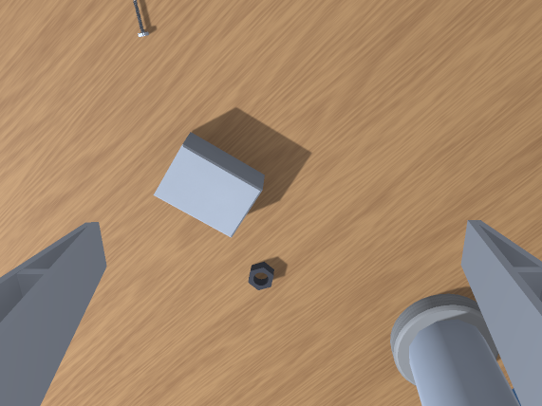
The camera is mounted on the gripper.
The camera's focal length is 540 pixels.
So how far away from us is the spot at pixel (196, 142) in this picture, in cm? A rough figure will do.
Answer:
40 centimetres
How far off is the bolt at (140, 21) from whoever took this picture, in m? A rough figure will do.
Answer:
0.37 metres
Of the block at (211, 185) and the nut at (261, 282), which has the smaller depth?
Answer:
The block
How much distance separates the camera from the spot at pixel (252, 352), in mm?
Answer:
487 millimetres
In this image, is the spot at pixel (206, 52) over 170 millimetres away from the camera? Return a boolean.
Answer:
True
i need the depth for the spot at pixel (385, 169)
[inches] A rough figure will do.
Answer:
16 inches
